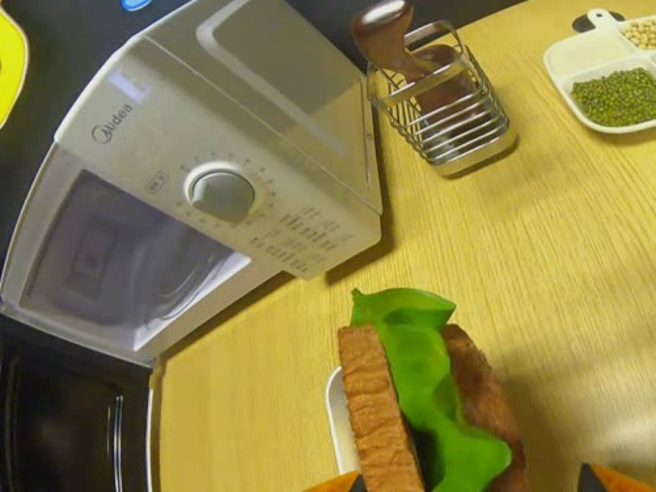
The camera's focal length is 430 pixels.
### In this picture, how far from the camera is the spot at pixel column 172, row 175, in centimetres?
It's about 24.5 centimetres away.

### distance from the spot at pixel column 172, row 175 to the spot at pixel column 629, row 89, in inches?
It's about 12.2 inches.

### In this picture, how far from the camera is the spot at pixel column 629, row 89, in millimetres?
It's about 223 millimetres away.

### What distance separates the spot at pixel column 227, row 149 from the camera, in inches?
I'd say 9.3 inches.

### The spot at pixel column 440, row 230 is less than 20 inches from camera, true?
yes

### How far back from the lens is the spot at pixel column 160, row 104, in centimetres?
It's 20.6 centimetres away.

